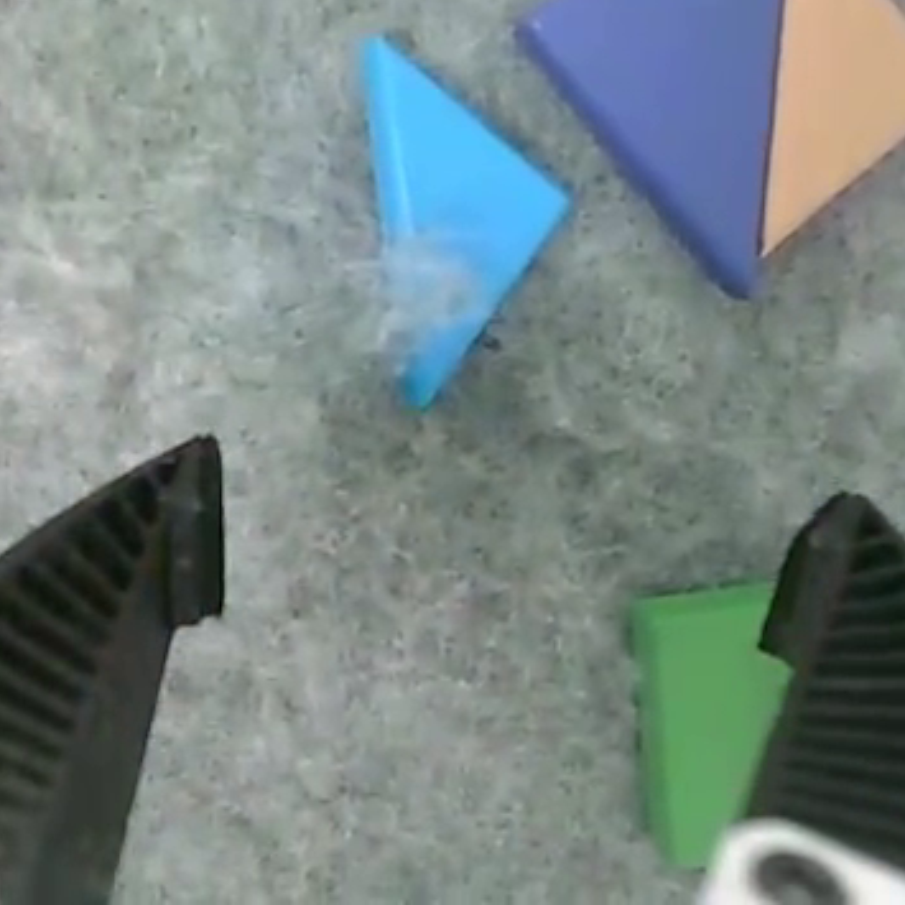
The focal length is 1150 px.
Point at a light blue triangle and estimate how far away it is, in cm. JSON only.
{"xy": [455, 215], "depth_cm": 14.6}
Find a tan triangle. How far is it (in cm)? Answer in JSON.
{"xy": [839, 75], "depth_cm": 15.0}
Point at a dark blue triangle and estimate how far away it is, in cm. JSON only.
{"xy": [687, 65], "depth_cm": 14.9}
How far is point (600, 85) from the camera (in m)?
0.148
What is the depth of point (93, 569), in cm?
10.4
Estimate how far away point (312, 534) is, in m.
0.156
